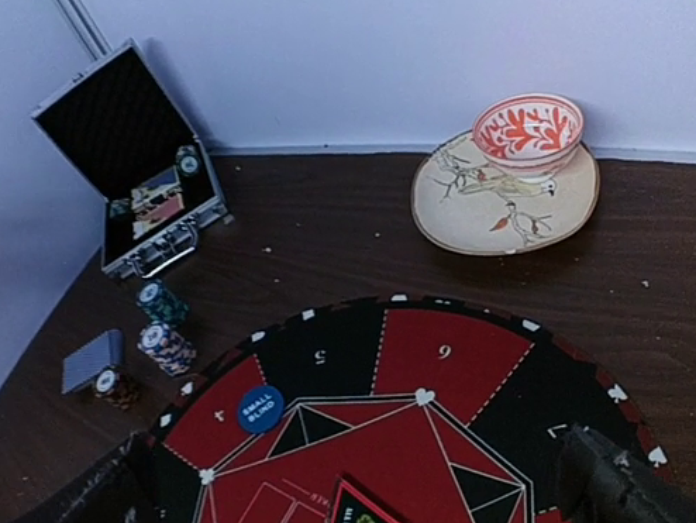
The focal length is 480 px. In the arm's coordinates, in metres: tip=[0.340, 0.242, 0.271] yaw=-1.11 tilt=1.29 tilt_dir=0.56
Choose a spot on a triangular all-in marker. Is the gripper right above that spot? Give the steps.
Triangular all-in marker: pixel (358, 520)
Spot straight below the gripper: below the picture
Offset right in the picture ≈ -0.094 m
Offset up in the picture ≈ 0.048 m
Picture right, in the arm's axes = (cos(yaw), sin(yaw)) = (cos(-1.11), sin(-1.11)) = (0.445, -0.896)
Picture up, in the arm's axes = (-sin(yaw), cos(yaw)) = (0.896, 0.445)
Move = offset right × picture right + offset up × picture up = -0.094 × (0.445, -0.896) + 0.048 × (0.896, 0.445) = (0.001, 0.106) m
Goal = tip + move = (0.340, 0.242) + (0.001, 0.106) = (0.341, 0.348) m
Length of the move = √(0.001² + 0.106²) = 0.106 m
Lined up (within 0.02 m)? 0.106 ≥ 0.02, so no
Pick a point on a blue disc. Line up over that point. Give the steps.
Blue disc: pixel (261, 408)
Spot straight below the gripper: below the picture
Offset right in the picture ≈ -0.184 m
Offset up in the picture ≈ 0.157 m
Picture right, in the arm's axes = (cos(yaw), sin(yaw)) = (cos(-1.11), sin(-1.11)) = (0.445, -0.896)
Picture up, in the arm's axes = (-sin(yaw), cos(yaw)) = (0.896, 0.445)
Move = offset right × picture right + offset up × picture up = -0.184 × (0.445, -0.896) + 0.157 × (0.896, 0.445) = (0.059, 0.235) m
Goal = tip + move = (0.340, 0.242) + (0.059, 0.235) = (0.399, 0.477) m
Length of the move = √(0.059² + 0.235²) = 0.242 m
Lined up before moving (within 0.02 m)? 0.242 ≥ 0.02, so no
